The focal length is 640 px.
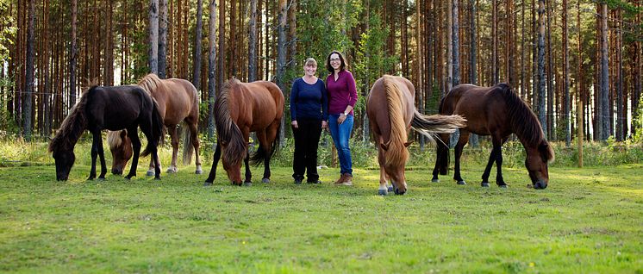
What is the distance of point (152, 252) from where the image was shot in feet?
15.2

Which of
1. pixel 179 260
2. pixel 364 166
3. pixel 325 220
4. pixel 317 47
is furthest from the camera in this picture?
pixel 317 47

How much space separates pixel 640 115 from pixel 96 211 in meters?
18.2

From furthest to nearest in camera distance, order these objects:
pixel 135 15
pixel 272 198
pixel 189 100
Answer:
pixel 135 15
pixel 189 100
pixel 272 198

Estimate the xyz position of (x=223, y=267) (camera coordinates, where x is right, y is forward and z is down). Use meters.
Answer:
(-0.63, 4.14, 0.84)

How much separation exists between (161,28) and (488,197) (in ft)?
39.0

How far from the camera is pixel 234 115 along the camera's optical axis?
9711 millimetres

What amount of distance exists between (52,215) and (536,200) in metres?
5.77

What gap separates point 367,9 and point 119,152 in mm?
25013

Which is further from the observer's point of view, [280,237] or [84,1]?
[84,1]

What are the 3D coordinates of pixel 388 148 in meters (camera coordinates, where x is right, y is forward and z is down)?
(0.88, 8.45, 0.15)

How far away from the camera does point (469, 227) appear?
5816mm

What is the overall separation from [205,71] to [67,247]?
3737 cm

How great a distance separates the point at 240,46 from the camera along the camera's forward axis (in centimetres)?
3719

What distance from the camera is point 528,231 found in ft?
18.3

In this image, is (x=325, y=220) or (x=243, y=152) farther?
(x=243, y=152)

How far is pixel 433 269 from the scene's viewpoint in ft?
13.6

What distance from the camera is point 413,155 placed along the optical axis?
19.0 meters

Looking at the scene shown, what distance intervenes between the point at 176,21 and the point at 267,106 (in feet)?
85.7

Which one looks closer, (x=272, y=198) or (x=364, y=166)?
(x=272, y=198)

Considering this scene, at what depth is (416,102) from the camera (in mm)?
41750

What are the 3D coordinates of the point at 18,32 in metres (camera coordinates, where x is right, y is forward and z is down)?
(-15.51, 32.91, -5.36)

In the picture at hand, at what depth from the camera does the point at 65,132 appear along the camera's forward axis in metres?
9.86
